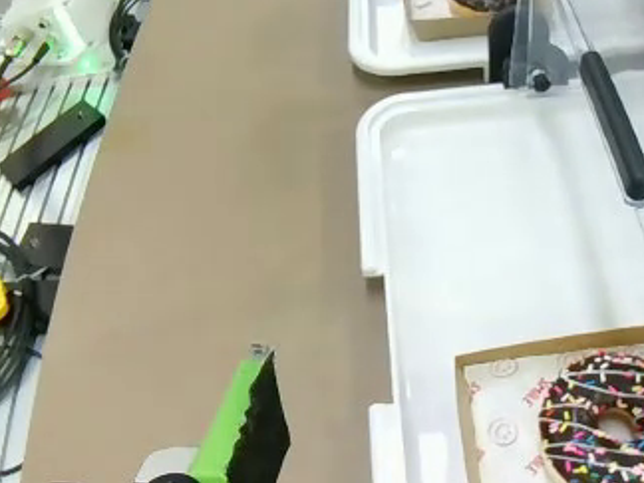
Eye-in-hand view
How much farther from the camera is the spot at (358, 2) than the spot at (315, 297) in cm?
17.1

What's the camera depth reading for the spot at (511, 74) in cm?
55.2

Of the spot at (633, 140) and the spot at (410, 472), which is a longer way from the camera?
spot at (410, 472)

What is the distance between the camera and the spot at (72, 52) in cm?
97.8

Report the depth value at the spot at (537, 476). Report lengths in cm.
40.2

